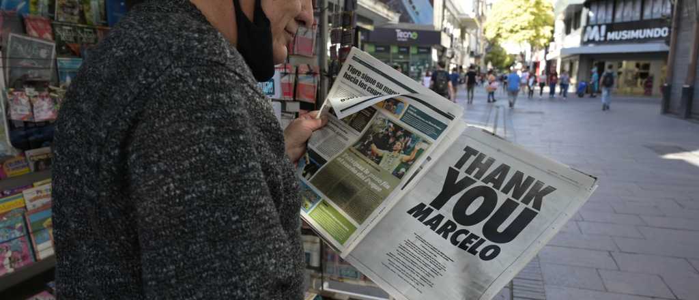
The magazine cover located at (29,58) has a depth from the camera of 2.48 m.
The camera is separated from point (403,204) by 2.22 m.
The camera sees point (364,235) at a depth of 2.22 m.
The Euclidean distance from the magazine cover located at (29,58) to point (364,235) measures 1.63 m.
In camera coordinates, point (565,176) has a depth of 2.17 m.
